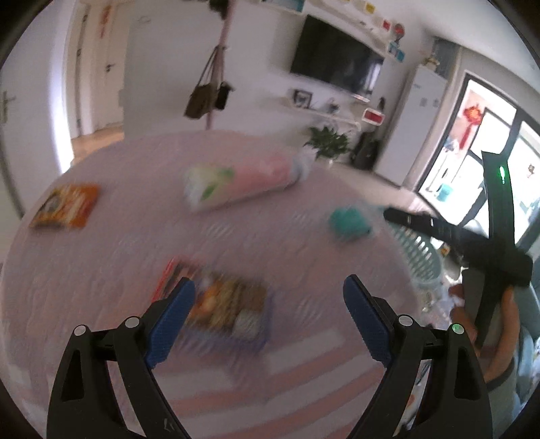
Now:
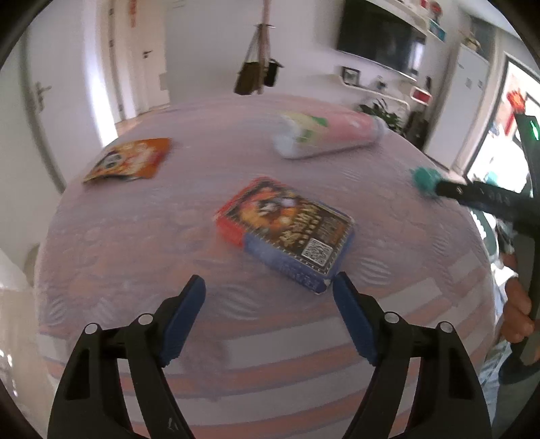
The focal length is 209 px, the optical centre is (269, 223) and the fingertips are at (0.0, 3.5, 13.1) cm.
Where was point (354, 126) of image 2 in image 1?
[266, 174]
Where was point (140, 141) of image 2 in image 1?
[75, 186]
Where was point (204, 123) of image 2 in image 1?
[131, 166]
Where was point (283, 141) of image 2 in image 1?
[191, 194]
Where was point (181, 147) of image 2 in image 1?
[108, 194]
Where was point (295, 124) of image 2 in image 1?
[199, 179]
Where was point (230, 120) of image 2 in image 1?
[154, 162]
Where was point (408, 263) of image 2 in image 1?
[306, 315]
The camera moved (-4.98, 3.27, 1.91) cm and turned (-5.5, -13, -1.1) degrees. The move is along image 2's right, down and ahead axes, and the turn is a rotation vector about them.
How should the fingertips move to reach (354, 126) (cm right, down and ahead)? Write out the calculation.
Same point in image 1: (266, 174)
Lens distortion: too large to triangulate
Estimated depth ≈ 20.7 cm
Right of the camera ≈ 9.8 cm
Down from the camera ≈ -11.2 cm
Offset = (right, down, depth) - fingertips = (9.8, -11.2, 20.7) - (0.0, 3.5, 13.1) = (9.8, -14.7, 7.6) cm
Would the fingertips close on that exact spot? no
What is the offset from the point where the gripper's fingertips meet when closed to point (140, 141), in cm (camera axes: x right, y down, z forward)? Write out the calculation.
Same point in image 1: (75, 186)
Lens distortion: too large to triangulate
Estimated depth ≈ 22.8 cm
Right of the camera ≈ -17.8 cm
Down from the camera ≈ -11.2 cm
Offset = (right, down, depth) - fingertips = (-17.8, -11.2, 22.8) - (0.0, 3.5, 13.1) = (-17.8, -14.7, 9.7) cm
Would the fingertips close on that exact spot? no
